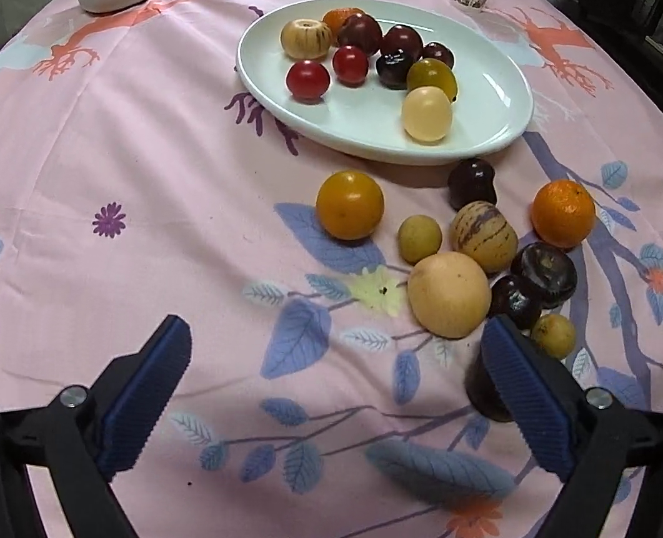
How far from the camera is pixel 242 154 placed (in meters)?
0.252

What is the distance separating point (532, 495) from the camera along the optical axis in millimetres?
144

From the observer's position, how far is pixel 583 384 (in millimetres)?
184

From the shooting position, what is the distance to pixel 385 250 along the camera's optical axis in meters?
0.222

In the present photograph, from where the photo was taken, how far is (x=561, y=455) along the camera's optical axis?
0.218ft

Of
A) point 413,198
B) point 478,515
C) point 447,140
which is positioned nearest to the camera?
point 478,515

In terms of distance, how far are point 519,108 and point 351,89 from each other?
14.3 centimetres

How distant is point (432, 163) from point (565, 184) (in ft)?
0.305

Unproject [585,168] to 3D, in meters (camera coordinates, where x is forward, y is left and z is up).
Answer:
(0.274, -0.223, 0.079)

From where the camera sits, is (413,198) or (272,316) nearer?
(272,316)

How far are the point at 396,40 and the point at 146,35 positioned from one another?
274mm

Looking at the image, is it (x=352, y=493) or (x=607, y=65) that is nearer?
(x=352, y=493)

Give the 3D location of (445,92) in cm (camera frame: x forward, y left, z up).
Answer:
(26.2, -8.8, 13.3)

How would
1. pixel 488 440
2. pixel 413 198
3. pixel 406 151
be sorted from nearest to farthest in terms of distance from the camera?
1. pixel 488 440
2. pixel 406 151
3. pixel 413 198

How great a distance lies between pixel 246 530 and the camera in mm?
140

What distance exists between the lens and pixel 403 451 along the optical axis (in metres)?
0.162

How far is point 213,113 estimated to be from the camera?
0.271 metres

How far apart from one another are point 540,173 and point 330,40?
8.36 inches

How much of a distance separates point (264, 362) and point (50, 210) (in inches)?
7.18

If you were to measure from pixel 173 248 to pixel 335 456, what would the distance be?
0.143 meters

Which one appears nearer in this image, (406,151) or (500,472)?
(500,472)

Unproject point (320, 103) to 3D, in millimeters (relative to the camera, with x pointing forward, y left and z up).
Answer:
(277, 9, 127)

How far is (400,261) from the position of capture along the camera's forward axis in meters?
0.219
